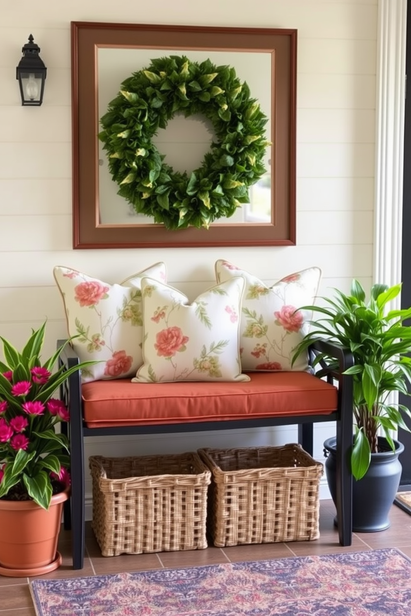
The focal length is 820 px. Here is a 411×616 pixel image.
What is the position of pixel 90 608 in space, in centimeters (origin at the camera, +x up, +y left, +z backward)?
(-100, 38, -271)

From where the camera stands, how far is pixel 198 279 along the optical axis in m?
3.73

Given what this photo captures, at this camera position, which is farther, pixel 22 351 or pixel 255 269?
pixel 255 269

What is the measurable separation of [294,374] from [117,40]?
162 centimetres

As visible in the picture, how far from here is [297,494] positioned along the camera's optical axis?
3.29 meters

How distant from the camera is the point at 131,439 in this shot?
3.70m

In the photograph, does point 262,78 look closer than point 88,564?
No

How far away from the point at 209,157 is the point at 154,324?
0.82 m

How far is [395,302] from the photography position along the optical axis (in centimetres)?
390

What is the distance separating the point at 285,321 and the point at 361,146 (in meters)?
0.96

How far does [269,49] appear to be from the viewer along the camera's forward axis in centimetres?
366

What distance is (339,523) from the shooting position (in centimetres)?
325

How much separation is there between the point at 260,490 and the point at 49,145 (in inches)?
67.3

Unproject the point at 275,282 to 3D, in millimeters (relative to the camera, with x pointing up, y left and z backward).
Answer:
(119, -326, -3814)

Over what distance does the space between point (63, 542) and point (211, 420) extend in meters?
0.83

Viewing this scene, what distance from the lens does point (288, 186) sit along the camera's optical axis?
148 inches

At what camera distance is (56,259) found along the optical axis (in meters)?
3.58

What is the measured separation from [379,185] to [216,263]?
87 cm

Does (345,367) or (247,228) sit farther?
(247,228)

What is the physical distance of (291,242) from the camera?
3.78 m

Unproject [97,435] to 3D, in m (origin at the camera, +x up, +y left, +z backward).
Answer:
(-0.48, 0.40, -3.05)
